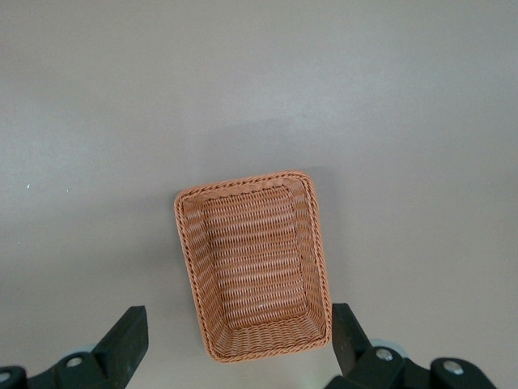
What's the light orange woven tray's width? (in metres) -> about 0.242 m
